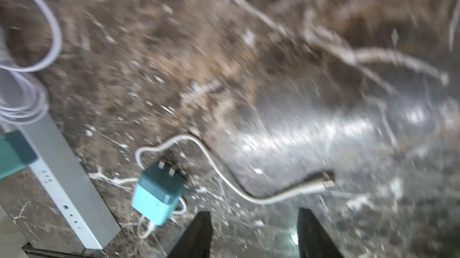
1. Along the approach axis only, how far from the fingertips to the teal adapter seen at <157, 194>?
Approximately 3.0 in.
2. Which way should the end effector shift to line up with the teal adapter seen at <157, 194>, left or right?
Left.
